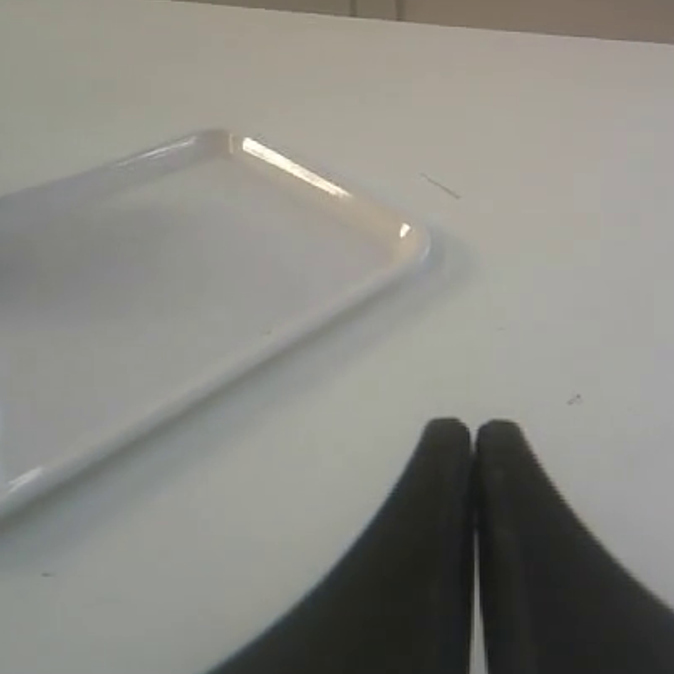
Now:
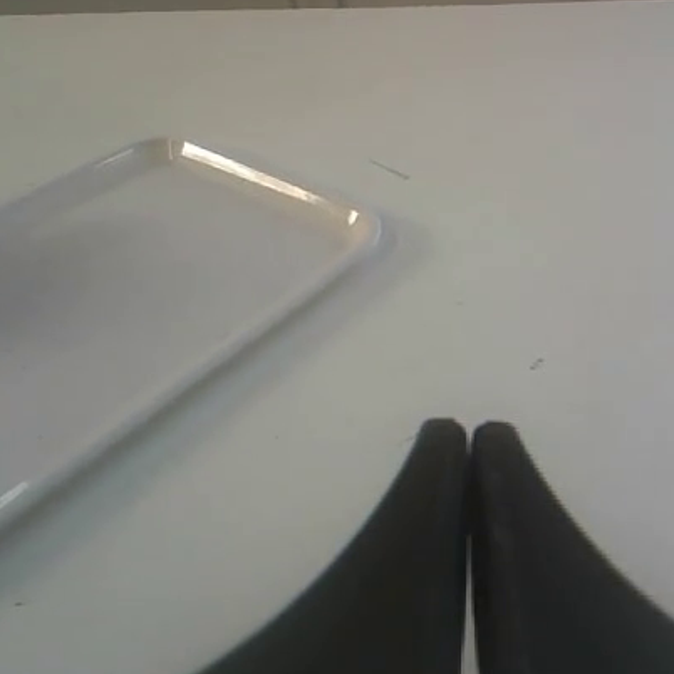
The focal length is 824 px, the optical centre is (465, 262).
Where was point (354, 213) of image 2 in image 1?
[406, 227]
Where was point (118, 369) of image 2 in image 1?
[164, 354]
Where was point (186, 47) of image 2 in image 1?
[251, 43]
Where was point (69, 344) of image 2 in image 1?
[118, 323]
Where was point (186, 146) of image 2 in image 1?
[247, 142]
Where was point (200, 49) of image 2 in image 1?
[264, 46]
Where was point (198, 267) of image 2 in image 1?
[248, 262]
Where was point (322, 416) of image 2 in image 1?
[359, 425]
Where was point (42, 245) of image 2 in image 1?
[99, 223]
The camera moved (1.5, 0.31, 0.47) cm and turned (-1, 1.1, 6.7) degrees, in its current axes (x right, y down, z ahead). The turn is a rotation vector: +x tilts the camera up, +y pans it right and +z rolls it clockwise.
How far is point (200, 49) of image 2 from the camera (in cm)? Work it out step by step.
In image 1: (264, 46)
Lens distortion: small
Corrected for the turn = (264, 46) rotated by (1, -1.1, -6.7) degrees = (221, 56)
Shift in x = 221 - 200 = 21 px
Pixels from centre = 221 - 465 = -244 px
Depth = (focal length * move right - pixels from centre * move ahead) / shift = (824 * 1.5 - (-244) * 0.47) / 21 = (1236 - (-114.68)) / 21 = 1350.68 / 21 = 64.3 cm
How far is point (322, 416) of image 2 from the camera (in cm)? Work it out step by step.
In image 1: (359, 425)
Lens distortion: small
Corrected for the turn = (359, 425) rotated by (1, -1.1, -6.7) degrees = (362, 423)
Shift in x = 362 - 322 = 40 px
Pixels from centre = 362 - 465 = -103 px
Depth = (focal length * move right - pixels from centre * move ahead) / shift = (824 * 1.5 - (-103) * 0.47) / 40 = (1236 - (-48.41)) / 40 = 1284.41 / 40 = 32.1 cm
